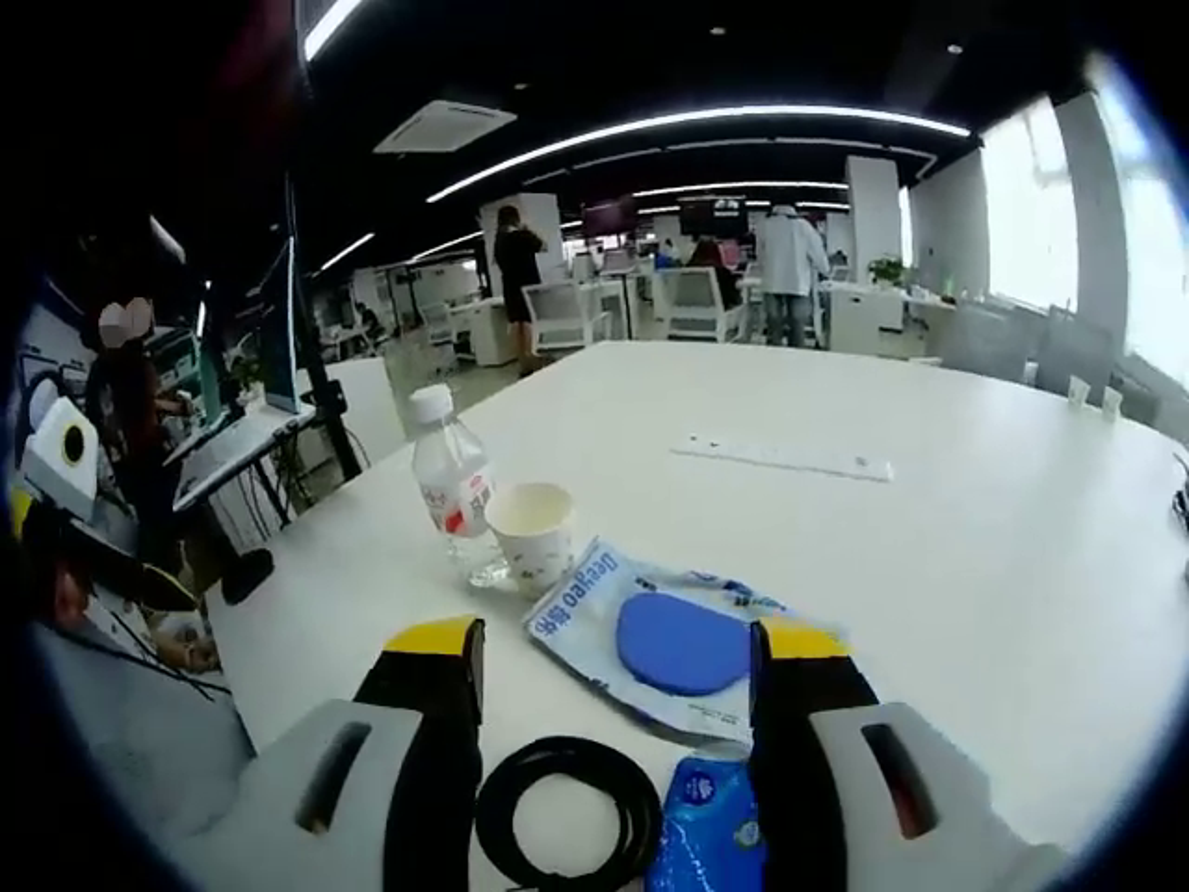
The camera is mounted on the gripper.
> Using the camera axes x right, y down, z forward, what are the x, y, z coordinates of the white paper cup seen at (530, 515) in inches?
-2.4, 1.9, 11.6
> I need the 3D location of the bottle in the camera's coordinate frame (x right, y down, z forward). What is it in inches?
-4.7, 0.5, 10.9
